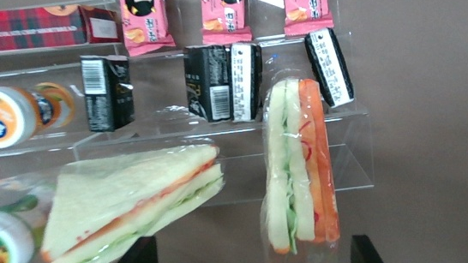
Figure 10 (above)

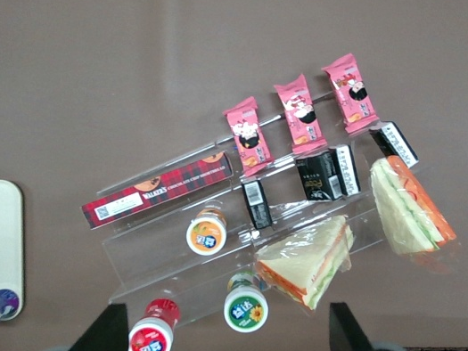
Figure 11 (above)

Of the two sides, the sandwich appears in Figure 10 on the left.
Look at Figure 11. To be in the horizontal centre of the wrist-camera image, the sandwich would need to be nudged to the left.
